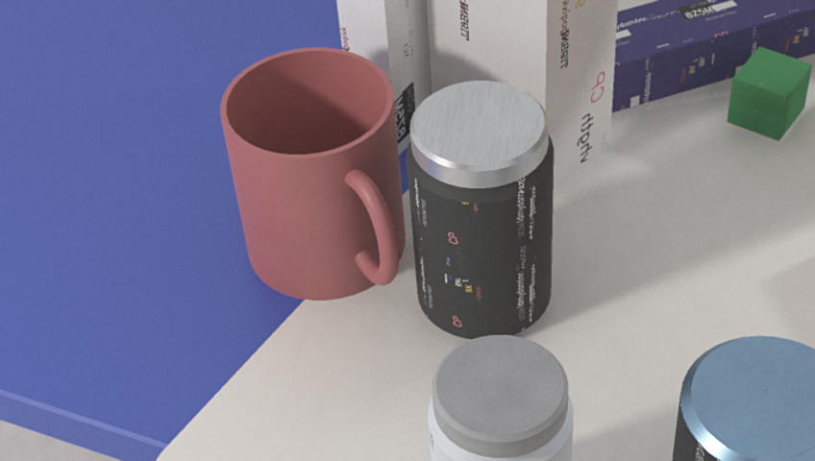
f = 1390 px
the jar at x=481, y=208 range from camera - 26.3 in
sensor-to-mug at x=318, y=192 distance - 28.1 in
distance from the block at x=769, y=93 to pixel x=301, y=38 - 12.4 in
direct distance the mug at x=318, y=192–the jar at x=481, y=208 - 3.7 in
